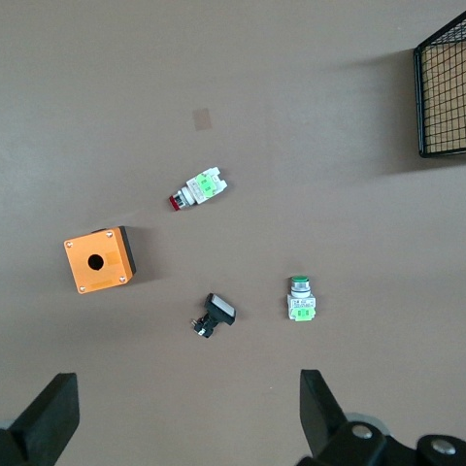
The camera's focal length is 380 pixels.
> Robot, how far are your fingertips from the orange box at (99,254) (millimeters)? Reply in plain English.
The orange box at (99,254) sits 380 mm from the gripper's fingertips.
